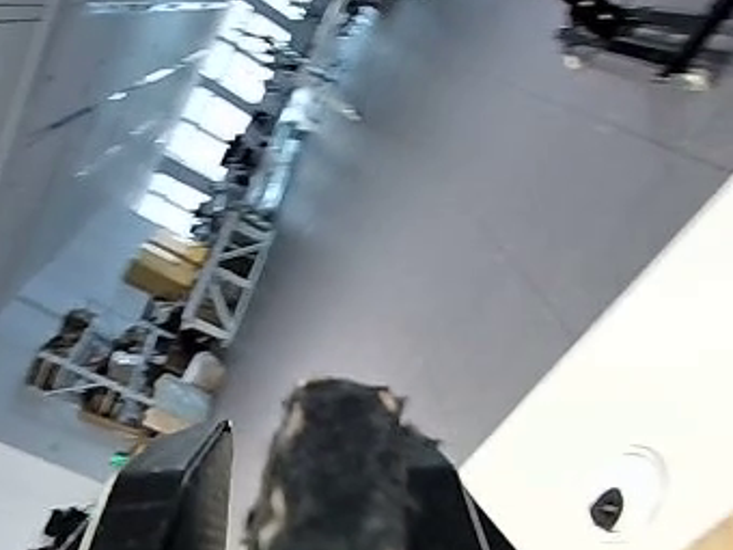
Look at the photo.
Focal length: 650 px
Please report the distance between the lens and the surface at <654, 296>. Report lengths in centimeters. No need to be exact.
45 centimeters from the camera.
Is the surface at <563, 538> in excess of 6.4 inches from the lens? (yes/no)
yes
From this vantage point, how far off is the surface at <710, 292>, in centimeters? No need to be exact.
41 centimeters or so.
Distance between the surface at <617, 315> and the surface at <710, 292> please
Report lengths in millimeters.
I'd say 67 millimeters.
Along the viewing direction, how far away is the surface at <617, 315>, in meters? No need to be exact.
Somewhere near 0.46 meters.
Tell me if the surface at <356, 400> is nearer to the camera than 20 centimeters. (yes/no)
yes
